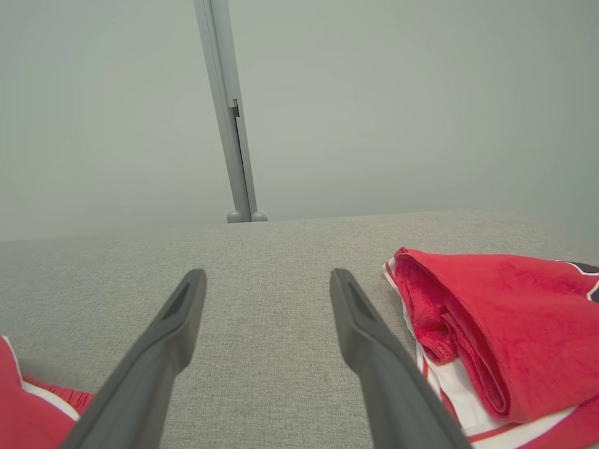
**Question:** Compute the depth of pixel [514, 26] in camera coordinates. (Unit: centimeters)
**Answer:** Roughly 59.4 cm.

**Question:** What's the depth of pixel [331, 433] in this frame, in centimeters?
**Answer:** Roughly 19.3 cm from the viewpoint.

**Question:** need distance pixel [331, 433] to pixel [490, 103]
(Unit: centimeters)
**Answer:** That's roughly 69.0 cm.

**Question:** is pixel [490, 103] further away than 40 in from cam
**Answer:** no

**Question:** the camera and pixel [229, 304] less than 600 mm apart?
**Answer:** yes

